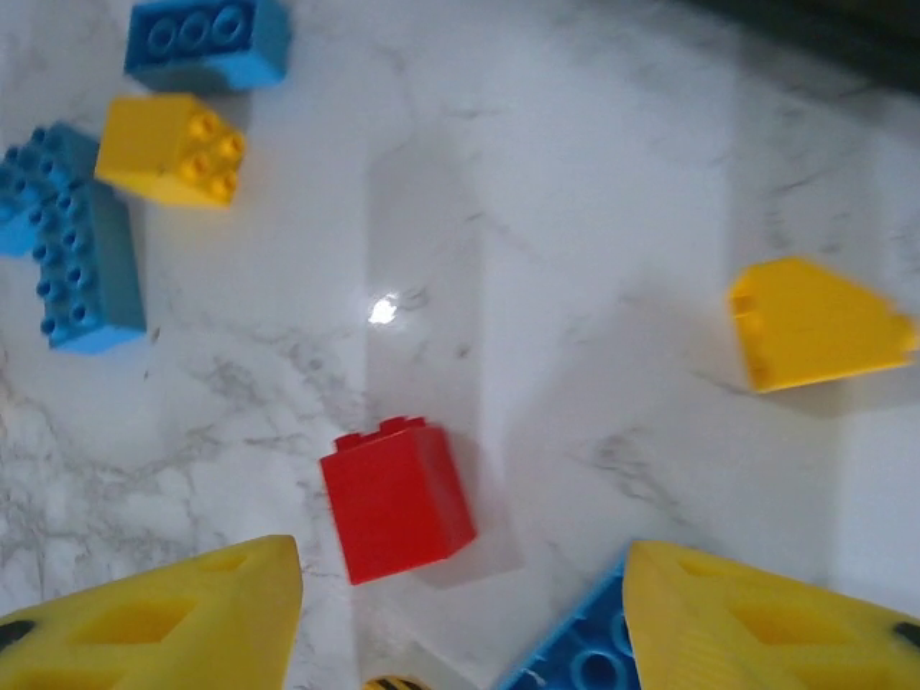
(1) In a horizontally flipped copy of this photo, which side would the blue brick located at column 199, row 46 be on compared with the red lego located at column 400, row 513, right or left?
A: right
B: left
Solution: A
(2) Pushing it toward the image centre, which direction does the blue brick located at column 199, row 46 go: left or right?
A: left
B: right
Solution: B
